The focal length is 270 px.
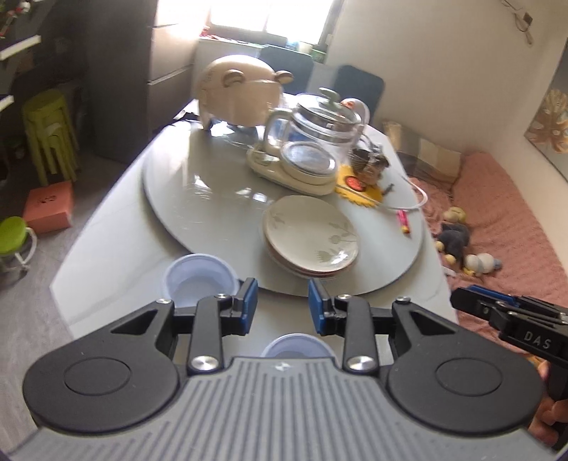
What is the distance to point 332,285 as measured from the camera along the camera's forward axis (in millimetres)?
477

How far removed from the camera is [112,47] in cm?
103.6

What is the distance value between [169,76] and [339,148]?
54.15 inches

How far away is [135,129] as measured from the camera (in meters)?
1.412

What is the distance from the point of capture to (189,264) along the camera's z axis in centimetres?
41.6

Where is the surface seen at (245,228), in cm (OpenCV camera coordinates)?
(-7.4, 0.9, 52.0)

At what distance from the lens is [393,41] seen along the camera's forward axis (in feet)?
4.422

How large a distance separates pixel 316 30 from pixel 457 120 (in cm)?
122.7

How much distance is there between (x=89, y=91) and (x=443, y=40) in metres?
2.411

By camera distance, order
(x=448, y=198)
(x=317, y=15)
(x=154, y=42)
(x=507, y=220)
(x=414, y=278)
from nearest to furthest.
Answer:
(x=414, y=278)
(x=154, y=42)
(x=507, y=220)
(x=317, y=15)
(x=448, y=198)

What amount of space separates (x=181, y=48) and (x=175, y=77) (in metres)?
0.201

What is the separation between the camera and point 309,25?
4.792 ft

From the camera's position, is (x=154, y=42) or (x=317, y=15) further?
(x=317, y=15)

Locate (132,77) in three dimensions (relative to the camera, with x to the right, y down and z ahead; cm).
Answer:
(-86.2, -83.9, 116.9)

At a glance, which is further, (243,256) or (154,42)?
(154,42)

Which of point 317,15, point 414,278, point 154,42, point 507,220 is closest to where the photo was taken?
point 414,278

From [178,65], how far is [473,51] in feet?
6.694

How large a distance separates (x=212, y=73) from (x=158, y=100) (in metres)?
1.035

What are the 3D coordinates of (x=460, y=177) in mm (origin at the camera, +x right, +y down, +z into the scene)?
(1351, -356, 1699)

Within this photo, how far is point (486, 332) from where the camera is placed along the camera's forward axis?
0.914 m

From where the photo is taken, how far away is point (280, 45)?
5.068 ft

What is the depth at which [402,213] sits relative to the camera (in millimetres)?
690

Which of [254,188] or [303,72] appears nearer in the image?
[254,188]
